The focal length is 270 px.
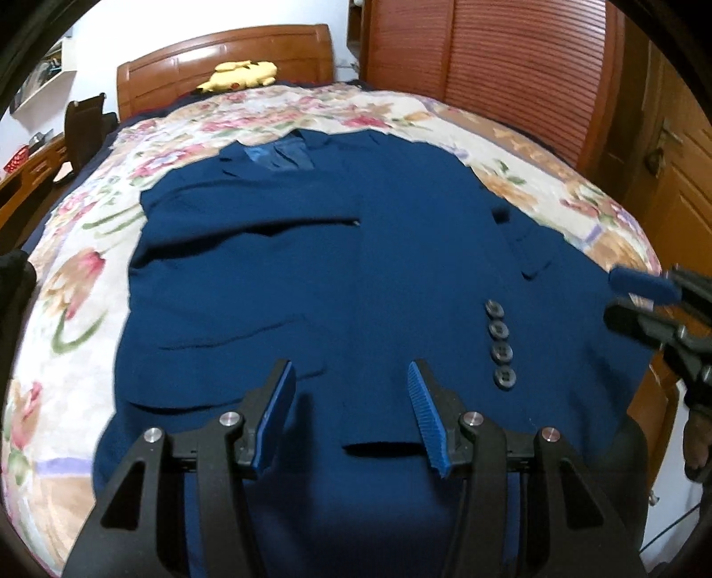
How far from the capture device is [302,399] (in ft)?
0.45

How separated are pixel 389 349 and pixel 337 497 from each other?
83 millimetres

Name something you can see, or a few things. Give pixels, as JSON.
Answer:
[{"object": "bed", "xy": [80, 320]}]

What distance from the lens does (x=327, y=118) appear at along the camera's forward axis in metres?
0.67

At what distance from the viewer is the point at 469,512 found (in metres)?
0.04

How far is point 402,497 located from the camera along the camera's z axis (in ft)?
0.32

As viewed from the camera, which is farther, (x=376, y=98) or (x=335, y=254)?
(x=376, y=98)

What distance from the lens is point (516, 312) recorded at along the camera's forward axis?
170 mm

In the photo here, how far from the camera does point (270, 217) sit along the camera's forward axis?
0.805ft

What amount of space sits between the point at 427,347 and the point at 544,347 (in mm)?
96

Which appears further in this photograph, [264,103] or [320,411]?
[264,103]

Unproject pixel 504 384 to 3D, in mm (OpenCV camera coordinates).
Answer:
(82, 49, 127)

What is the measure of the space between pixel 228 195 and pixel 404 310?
0.784ft

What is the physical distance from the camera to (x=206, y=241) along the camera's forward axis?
0.23m

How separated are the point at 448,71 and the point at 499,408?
4.082 feet

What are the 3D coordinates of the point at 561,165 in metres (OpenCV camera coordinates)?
(0.523, -0.329, 0.483)

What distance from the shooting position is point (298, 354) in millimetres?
155

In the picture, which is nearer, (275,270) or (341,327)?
(341,327)
